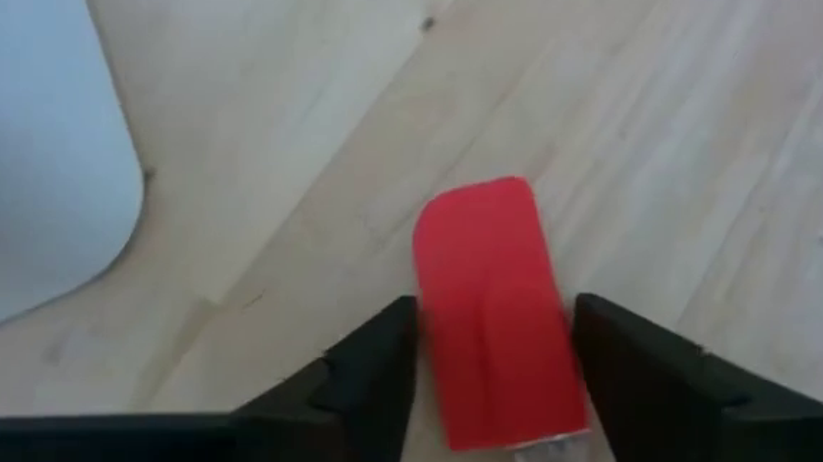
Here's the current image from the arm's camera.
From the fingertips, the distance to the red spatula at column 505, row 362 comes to 2.0 cm.
